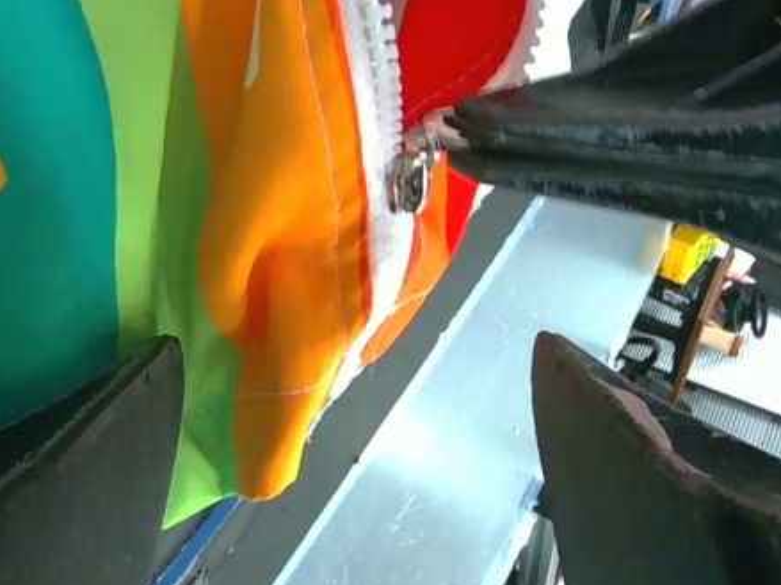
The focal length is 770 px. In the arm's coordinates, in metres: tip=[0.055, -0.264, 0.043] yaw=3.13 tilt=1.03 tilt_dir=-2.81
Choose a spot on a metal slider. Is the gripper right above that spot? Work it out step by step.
Metal slider: at (411, 176)
Spot straight below the gripper: (354, 350)
Error right in the image ≈ 0.017 m
Error up in the image ≈ 0.031 m
Image right, in the arm's axes = (cos(yaw), sin(yaw)) = (cos(3.13), sin(3.13)) = (-1.000, 0.012)
Image up, in the arm's axes = (-sin(yaw), cos(yaw)) = (-0.012, -1.000)
Move = error right × image right + error up × image up = 0.017 × (-1.000, 0.012) + 0.031 × (-0.012, -1.000) = (-0.017, -0.031) m
Goal = tip + move = (0.055, -0.264) + (-0.017, -0.031) = (0.038, -0.295) m
Distance to move = √((-0.017)² + (-0.031)²) = 0.035 m
Lined up (within 0.02 m)? 0.035 ≥ 0.02, so no
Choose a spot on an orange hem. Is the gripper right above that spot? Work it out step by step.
Orange hem: at (283, 360)
Spot straight below the gripper: (354, 350)
Error right in the image ≈ -0.013 m
Error up in the image ≈ 0.004 m
Image right, in the arm's axes = (cos(yaw), sin(yaw)) = (cos(3.13), sin(3.13)) = (-1.000, 0.012)
Image up, in the arm's axes = (-sin(yaw), cos(yaw)) = (-0.012, -1.000)
Move = error right × image right + error up × image up = -0.013 × (-1.000, 0.012) + 0.004 × (-0.012, -1.000) = (0.013, -0.004) m
Goal = tip + move = (0.055, -0.264) + (0.013, -0.004) = (0.068, -0.268) m
Distance to move = √(0.013² + (-0.004)²) = 0.014 m
Lined up (within 0.02 m)? 0.014 < 0.02, so yes
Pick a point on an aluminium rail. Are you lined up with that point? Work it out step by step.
Aluminium rail: at (434, 448)
Spot straight below the gripper: (354, 350)
Error right in the image ≈ 0.125 m
Error up in the image ≈ -0.168 m
Image right, in the arm's axes = (cos(yaw), sin(yaw)) = (cos(3.13), sin(3.13)) = (-1.000, 0.012)
Image up, in the arm's axes = (-sin(yaw), cos(yaw)) = (-0.012, -1.000)
Move = error right × image right + error up × image up = 0.125 × (-1.000, 0.012) + (-0.168) × (-0.012, -1.000) = (-0.123, 0.170) m
Goal = tip + move = (0.055, -0.264) + (-0.123, 0.170) = (-0.068, -0.094) m
Distance to move = √((-0.123)² + 0.170²) = 0.210 m
Lined up (within 0.02 m)? 0.210 ≥ 0.02, so no
